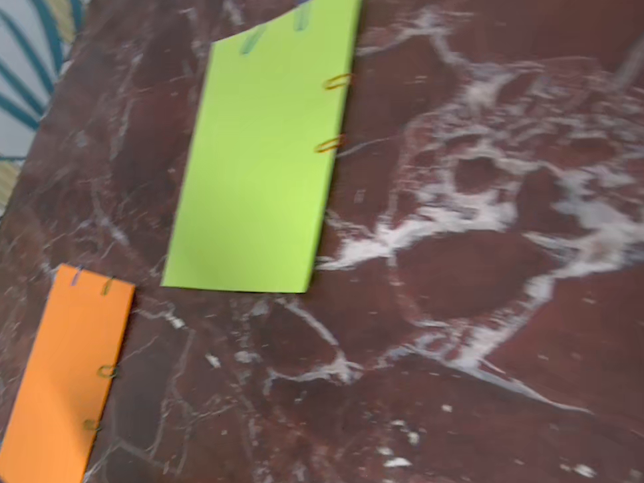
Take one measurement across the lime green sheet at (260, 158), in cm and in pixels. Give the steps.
Real size ~ 21.1 cm
Edge pixels: (234, 290), (290, 11)
Size in pixels = sqrt((290 - 234)**2 + (290 - 11)**2) = 285 px
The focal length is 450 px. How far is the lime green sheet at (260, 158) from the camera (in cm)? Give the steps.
Distance from the camera = focal length * real size / size in pixels = 450 * 21.1 / 285 = 33.3 cm
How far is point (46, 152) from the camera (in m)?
0.578
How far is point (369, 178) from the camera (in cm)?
27.6
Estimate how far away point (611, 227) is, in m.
0.195
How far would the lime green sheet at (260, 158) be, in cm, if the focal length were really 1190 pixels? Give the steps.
Distance from the camera = focal length * real size / size in pixels = 1190 * 21.1 / 285 = 88.1 cm
